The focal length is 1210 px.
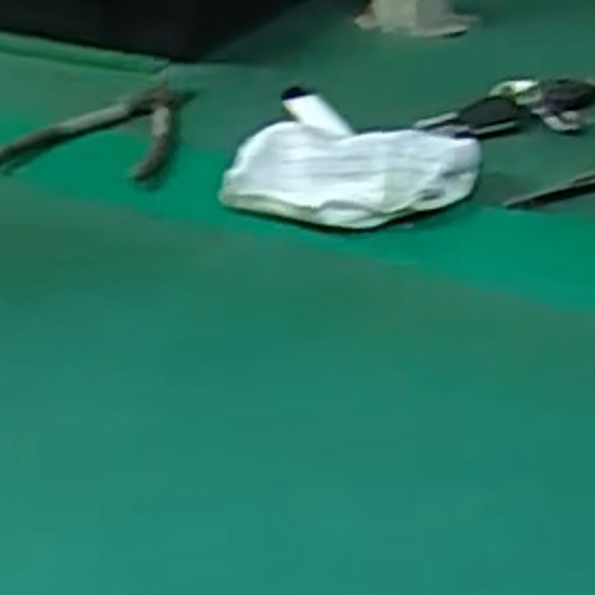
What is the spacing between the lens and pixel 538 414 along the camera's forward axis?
480mm

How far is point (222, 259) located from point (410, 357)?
0.439 feet

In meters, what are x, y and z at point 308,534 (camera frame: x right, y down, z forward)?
(0.004, 0.087, 0.459)

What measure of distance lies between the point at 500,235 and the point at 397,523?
0.206 metres

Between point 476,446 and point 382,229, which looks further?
point 382,229

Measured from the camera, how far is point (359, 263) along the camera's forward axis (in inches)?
23.27

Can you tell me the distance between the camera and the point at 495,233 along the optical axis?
615 millimetres

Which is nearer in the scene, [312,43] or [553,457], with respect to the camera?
[553,457]

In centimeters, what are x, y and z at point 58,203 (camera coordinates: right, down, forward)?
(-13.4, -5.3, 68.1)

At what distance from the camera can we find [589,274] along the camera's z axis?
57.1cm

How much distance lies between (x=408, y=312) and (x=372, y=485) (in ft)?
0.341

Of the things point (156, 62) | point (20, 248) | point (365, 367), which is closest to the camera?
point (365, 367)

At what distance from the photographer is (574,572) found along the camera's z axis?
0.418 metres

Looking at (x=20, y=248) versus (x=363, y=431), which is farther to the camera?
(x=20, y=248)

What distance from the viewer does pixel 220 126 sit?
76.2 cm

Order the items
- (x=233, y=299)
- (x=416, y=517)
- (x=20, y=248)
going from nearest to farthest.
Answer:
1. (x=416, y=517)
2. (x=233, y=299)
3. (x=20, y=248)

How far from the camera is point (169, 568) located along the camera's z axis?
1.494 feet

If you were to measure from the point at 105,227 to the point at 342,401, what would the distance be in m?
0.204

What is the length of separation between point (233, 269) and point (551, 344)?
0.171 metres

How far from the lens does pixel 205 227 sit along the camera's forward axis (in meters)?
0.648

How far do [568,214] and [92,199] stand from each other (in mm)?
264

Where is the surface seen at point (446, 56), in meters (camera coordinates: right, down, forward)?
(0.105, -0.169, 0.833)

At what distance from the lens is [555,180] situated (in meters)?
0.648
